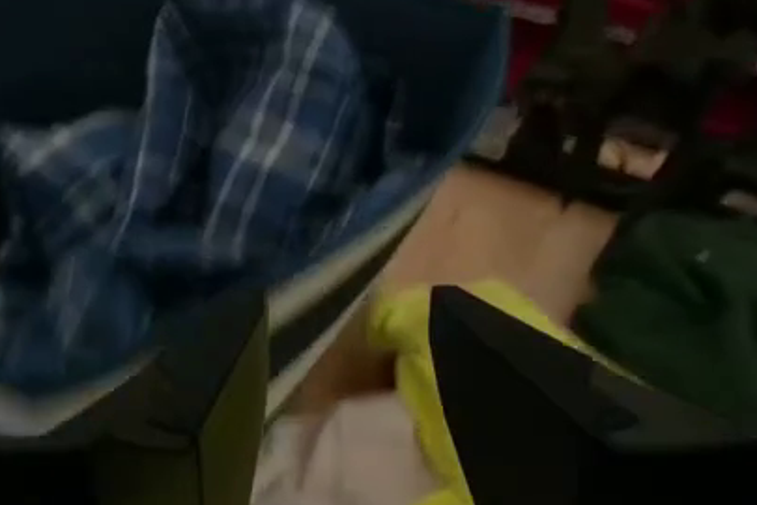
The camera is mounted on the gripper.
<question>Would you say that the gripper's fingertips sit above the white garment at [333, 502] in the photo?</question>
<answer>yes</answer>
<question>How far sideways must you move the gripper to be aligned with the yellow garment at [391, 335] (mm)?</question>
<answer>56 millimeters right</answer>
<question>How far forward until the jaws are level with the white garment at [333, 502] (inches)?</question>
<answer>6.9 inches</answer>
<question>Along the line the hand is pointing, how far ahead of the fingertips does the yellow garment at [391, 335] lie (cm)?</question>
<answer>28.2 centimeters</answer>
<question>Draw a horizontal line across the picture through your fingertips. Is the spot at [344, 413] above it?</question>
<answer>no</answer>
